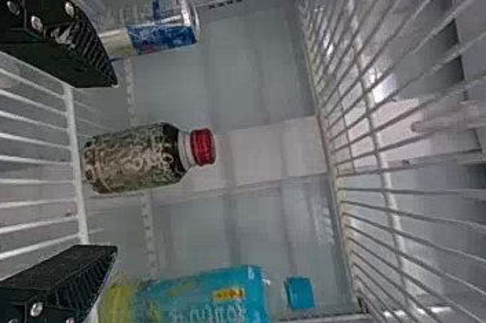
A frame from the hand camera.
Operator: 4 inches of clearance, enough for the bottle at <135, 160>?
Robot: yes
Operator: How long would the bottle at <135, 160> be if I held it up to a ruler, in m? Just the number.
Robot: 0.131
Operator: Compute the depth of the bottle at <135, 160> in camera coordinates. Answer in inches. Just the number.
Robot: 11.3
